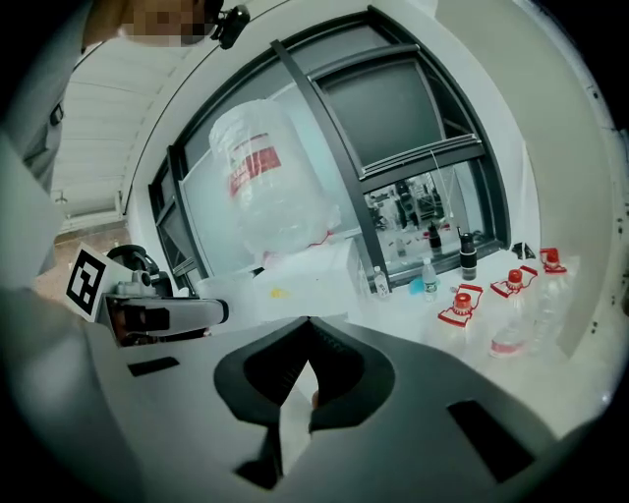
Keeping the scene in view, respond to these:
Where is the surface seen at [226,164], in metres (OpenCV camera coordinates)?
(-0.222, -0.222, 0.321)

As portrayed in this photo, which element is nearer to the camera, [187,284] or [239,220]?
[239,220]

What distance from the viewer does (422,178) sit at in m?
0.834

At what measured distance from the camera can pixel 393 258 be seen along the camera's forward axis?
1.109 metres

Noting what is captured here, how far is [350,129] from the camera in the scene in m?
0.831

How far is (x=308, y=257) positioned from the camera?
0.350 meters

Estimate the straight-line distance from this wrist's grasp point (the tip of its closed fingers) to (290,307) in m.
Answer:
0.227

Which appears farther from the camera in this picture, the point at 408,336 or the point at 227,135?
the point at 408,336

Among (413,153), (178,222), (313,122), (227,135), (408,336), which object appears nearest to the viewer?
(227,135)

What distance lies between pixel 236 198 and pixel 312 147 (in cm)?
77.4

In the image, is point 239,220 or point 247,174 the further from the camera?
point 239,220

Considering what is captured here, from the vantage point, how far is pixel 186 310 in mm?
103

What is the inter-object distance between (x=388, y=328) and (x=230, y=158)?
92.9cm

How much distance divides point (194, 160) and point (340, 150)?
170.1 centimetres

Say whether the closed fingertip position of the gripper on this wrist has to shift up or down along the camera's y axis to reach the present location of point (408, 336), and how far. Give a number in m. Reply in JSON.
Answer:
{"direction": "down", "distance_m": 0.348}

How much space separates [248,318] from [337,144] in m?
0.905

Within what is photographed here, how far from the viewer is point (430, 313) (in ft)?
1.851

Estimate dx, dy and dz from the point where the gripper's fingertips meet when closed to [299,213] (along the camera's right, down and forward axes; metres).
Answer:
(-0.024, -0.139, 0.236)

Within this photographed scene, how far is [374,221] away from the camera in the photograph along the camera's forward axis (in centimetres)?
99.7

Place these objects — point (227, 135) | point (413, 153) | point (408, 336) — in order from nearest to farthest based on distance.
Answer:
1. point (227, 135)
2. point (408, 336)
3. point (413, 153)

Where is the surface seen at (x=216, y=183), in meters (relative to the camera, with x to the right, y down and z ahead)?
(-0.891, -0.624, 1.170)

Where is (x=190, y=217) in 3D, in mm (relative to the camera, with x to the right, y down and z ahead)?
(-1393, -371, 1387)

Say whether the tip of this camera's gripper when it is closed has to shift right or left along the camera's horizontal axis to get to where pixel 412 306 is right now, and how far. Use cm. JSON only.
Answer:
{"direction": "right", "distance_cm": 53.2}

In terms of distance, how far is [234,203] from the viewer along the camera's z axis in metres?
0.347

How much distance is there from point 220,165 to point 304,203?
0.851 ft

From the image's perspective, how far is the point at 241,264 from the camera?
1.309 m

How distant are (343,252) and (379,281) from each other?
0.546 meters
